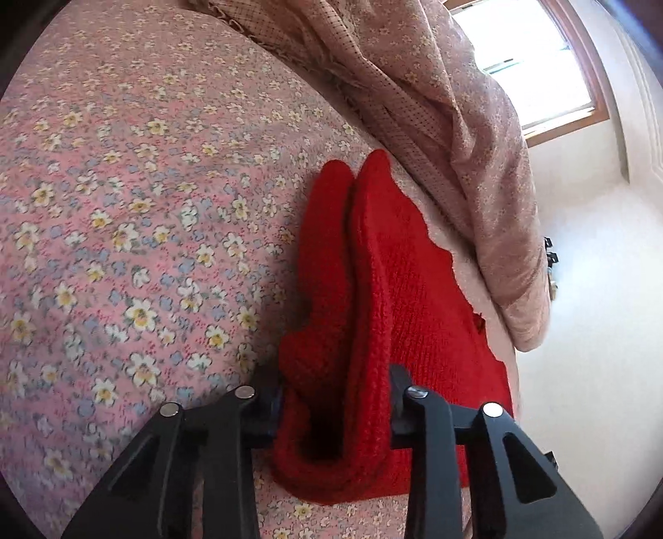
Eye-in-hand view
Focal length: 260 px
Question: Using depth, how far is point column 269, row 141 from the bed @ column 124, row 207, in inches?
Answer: 3.8

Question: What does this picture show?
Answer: A black two-fingered gripper is at a folded red knitted item lying on pink floral fabric, with a bunched pink cover, a window and a white wall behind.

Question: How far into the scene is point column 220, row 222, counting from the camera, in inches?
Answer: 4.1

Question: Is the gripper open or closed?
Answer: The gripper is partly open, with its fingers on either side of a fold of fabric.

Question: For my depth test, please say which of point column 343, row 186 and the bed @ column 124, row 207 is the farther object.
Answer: point column 343, row 186

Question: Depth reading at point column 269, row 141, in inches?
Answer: 5.4

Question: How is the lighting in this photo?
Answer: Daylight comes from a window that looks overexposed, while the rest of the scene is more softly lit.

